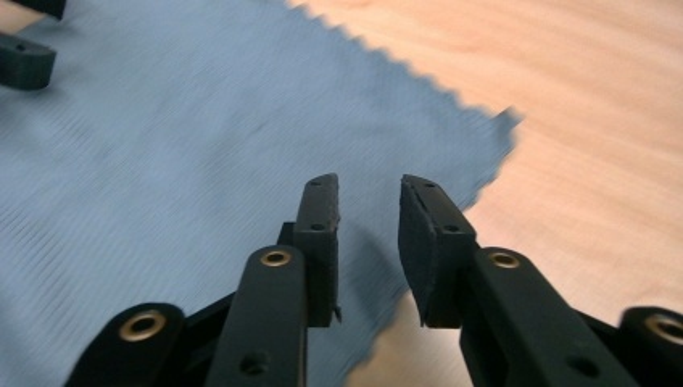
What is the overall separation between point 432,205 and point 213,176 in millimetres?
93

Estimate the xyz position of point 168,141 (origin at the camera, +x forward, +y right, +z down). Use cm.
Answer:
(15.0, -7.4, -2.3)

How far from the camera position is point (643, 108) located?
0.15 meters

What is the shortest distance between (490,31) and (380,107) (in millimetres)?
77

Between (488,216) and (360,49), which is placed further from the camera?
(360,49)

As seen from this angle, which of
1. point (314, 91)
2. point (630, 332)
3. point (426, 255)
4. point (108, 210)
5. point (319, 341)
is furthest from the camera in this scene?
point (314, 91)

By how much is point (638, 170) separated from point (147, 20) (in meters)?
0.25

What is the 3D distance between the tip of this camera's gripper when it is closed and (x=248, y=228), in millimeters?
46

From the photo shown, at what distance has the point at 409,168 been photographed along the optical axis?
0.14m

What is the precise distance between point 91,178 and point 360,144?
0.11 metres

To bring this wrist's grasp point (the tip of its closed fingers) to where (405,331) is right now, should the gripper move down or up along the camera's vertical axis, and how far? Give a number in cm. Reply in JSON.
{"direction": "down", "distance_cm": 3.5}

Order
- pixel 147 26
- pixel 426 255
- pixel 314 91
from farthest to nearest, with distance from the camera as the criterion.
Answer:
pixel 147 26 → pixel 314 91 → pixel 426 255

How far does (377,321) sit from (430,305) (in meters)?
0.04

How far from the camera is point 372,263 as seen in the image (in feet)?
0.40

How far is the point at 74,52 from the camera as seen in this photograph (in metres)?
0.18

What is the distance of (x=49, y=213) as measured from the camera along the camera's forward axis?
0.14m

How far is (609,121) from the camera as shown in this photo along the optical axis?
0.483 feet

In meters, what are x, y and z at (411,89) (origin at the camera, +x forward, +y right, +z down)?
(0.159, 0.033, -0.048)

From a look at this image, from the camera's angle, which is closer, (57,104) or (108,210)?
(108,210)

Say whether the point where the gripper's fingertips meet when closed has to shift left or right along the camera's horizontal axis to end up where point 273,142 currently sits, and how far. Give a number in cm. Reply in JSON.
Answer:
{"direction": "left", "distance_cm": 3.7}

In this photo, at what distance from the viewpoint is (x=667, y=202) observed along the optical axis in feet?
0.42

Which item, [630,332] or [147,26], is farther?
[147,26]

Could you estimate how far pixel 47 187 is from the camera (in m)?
0.14

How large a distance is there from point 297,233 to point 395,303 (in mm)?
55

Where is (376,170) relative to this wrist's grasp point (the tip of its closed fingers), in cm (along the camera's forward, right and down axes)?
(2.7, 0.5, -1.8)

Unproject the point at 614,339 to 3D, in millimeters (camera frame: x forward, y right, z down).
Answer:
(60, 48, 25)

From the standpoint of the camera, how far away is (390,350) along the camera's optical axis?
107 mm
